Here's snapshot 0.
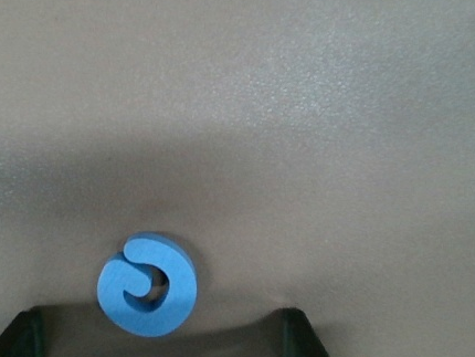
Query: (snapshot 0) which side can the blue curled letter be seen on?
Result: left
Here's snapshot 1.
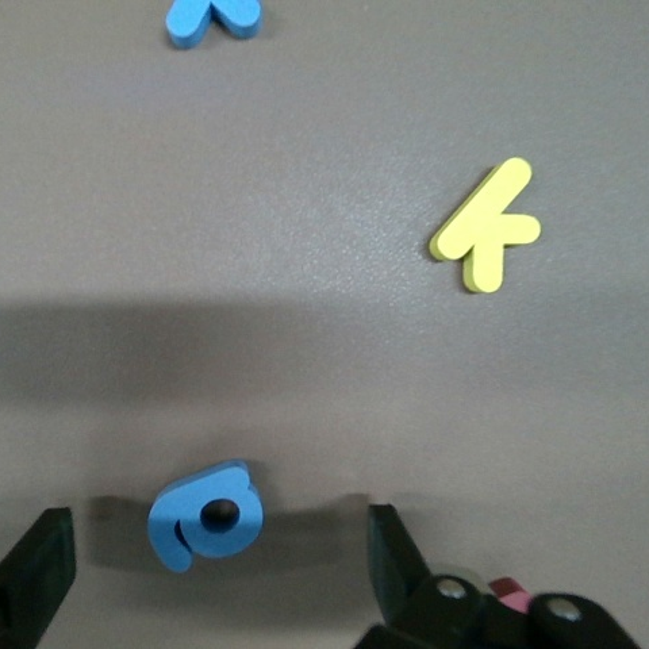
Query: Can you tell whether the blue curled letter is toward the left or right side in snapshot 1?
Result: left
